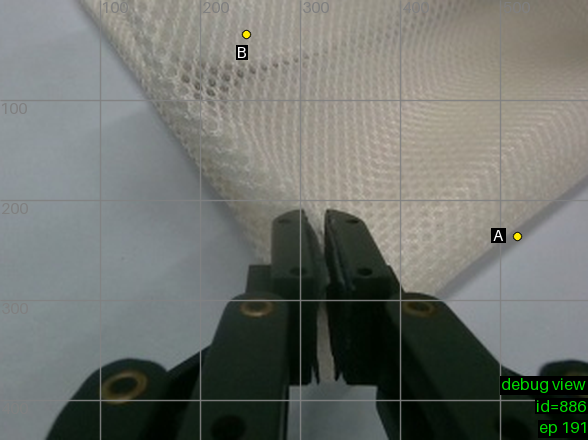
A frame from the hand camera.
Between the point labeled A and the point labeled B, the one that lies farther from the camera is the point labeled B.
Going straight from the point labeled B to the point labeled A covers 14.1 cm.
